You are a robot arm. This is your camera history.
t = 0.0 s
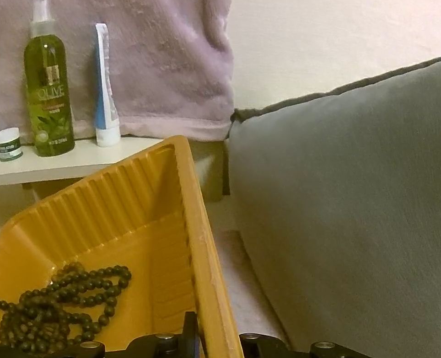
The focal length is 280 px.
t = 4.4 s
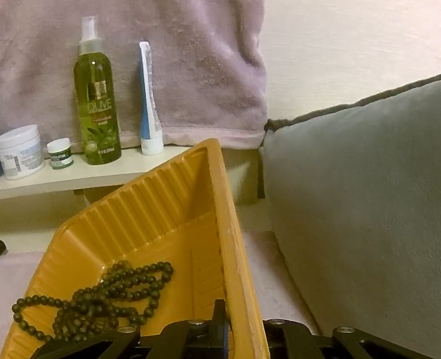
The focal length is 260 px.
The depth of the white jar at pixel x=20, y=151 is 282 millimetres.
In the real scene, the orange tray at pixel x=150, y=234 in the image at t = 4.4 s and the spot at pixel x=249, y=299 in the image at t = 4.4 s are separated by 197 millimetres, point to point.
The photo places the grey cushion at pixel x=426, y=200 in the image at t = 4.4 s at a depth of 134 millimetres.
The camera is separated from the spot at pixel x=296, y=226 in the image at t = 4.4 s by 246 millimetres.
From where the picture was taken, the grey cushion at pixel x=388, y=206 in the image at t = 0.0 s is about 151 millimetres away.
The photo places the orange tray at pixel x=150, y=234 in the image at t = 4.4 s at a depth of 276 millimetres.
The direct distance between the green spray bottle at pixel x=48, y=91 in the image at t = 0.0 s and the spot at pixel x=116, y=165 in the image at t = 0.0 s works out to 115 millimetres.
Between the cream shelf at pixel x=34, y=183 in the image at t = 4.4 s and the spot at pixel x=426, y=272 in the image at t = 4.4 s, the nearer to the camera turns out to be the spot at pixel x=426, y=272 in the image at t = 4.4 s.
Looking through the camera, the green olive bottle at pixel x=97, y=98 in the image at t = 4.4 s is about 285 millimetres away.
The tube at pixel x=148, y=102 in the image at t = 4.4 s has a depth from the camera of 301 millimetres.
